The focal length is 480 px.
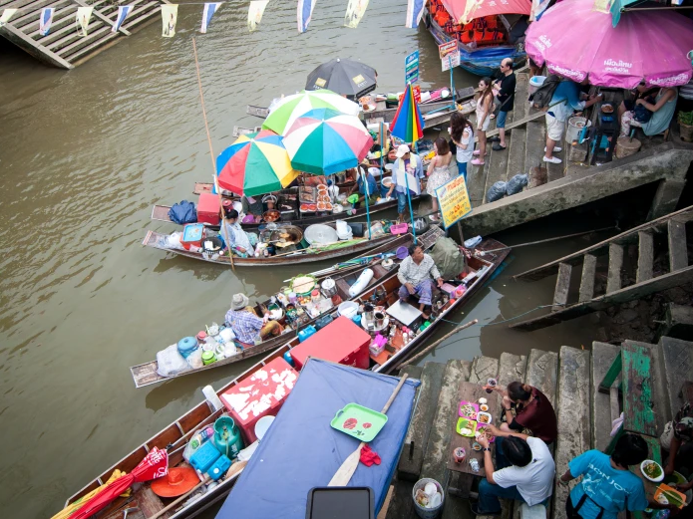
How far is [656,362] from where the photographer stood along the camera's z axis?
610cm

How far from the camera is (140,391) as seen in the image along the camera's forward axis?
8.64 m

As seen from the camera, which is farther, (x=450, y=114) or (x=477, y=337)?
(x=450, y=114)

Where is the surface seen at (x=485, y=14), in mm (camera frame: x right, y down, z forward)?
(3487, -6174, 12229)

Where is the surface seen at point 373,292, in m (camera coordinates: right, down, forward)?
(0.50, 0.61, 8.97)

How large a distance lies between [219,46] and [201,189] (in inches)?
358

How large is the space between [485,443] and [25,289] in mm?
10246

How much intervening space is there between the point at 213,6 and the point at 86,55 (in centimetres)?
994

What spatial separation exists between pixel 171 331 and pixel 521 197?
24.0 feet

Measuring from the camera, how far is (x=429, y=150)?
39.1 feet

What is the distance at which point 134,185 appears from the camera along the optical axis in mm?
13029

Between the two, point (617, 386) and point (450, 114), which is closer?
point (617, 386)

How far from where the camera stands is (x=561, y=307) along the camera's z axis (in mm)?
8214

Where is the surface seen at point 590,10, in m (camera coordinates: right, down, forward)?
(4.12, -4.20, 8.21)

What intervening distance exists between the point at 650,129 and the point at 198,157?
35.4ft

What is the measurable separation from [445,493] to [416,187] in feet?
19.8

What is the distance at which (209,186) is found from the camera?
1195 centimetres

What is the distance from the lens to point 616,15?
740 centimetres

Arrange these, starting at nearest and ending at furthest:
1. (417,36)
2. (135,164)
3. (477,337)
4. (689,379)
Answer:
1. (689,379)
2. (477,337)
3. (135,164)
4. (417,36)

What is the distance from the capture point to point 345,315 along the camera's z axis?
8.52 metres

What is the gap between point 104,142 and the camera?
14.5 m

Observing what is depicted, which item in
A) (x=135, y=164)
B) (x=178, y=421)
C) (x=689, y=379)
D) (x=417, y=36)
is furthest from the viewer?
(x=417, y=36)
